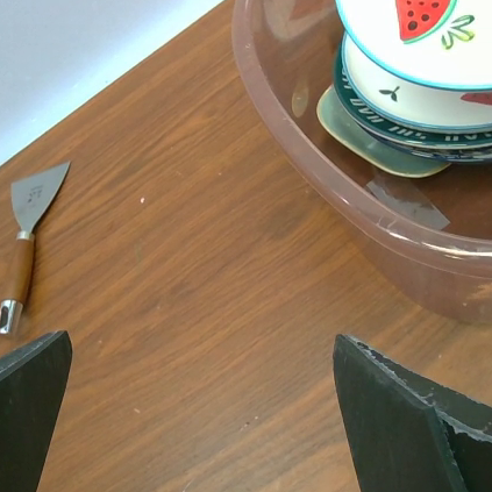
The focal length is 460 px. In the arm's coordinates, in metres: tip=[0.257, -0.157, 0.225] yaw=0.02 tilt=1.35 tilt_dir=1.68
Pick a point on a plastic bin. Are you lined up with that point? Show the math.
Plastic bin: pixel (482, 243)
Going straight down, the gripper lands at: (321, 434)
Gap right in the picture ≈ 0.099 m
Gap up in the picture ≈ 0.046 m
Picture right, in the arm's axes = (cos(yaw), sin(yaw)) = (cos(0.02), sin(0.02)) = (1.000, 0.020)
Picture up, in the arm's axes = (-sin(yaw), cos(yaw)) = (-0.020, 1.000)
Move = gap right × picture right + gap up × picture up = 0.099 × (1.000, 0.020) + 0.046 × (-0.020, 1.000) = (0.098, 0.048) m
Goal = tip + move = (0.257, -0.157) + (0.098, 0.048) = (0.355, -0.109) m
Length of the move = √(0.098² + 0.048²) = 0.109 m
Lined up (within 0.02 m)? 0.109 ≥ 0.02, so no
